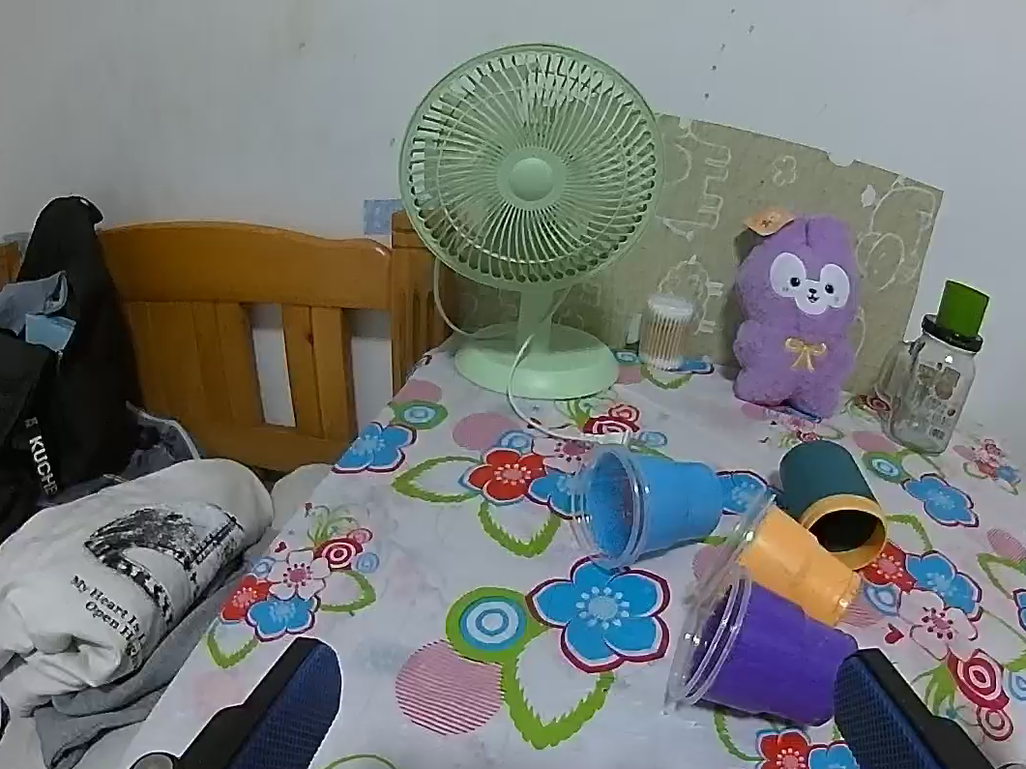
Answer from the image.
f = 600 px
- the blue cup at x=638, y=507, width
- About 0.064 m across.
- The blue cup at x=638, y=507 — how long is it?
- That's around 0.096 m.
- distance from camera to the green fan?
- 0.410 m, roughly.
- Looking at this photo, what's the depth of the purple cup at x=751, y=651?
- I'd estimate 0.257 m.
